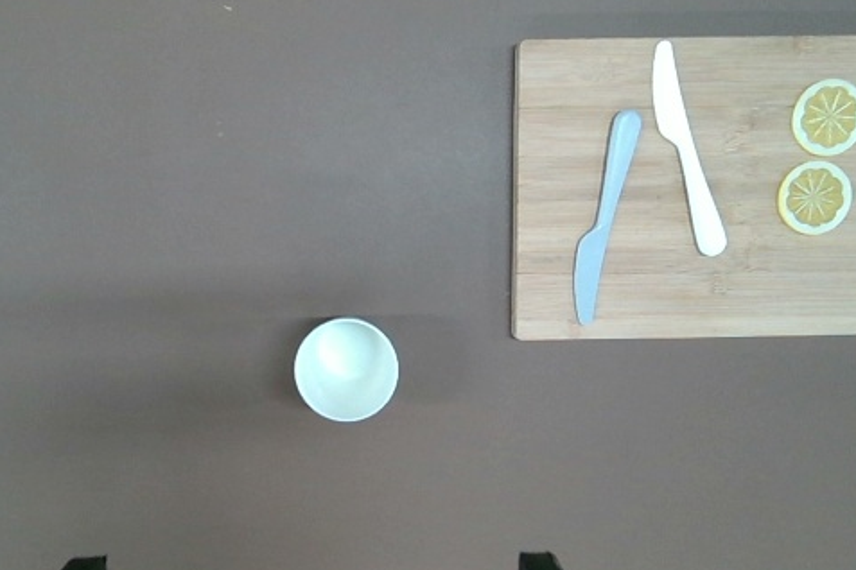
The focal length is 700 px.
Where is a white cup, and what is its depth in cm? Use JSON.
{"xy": [345, 362], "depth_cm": 57.1}
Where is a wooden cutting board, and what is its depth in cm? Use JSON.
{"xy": [779, 282], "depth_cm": 57.5}
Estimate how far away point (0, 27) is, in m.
0.550
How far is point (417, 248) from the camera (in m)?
0.579
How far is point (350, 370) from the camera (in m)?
0.570
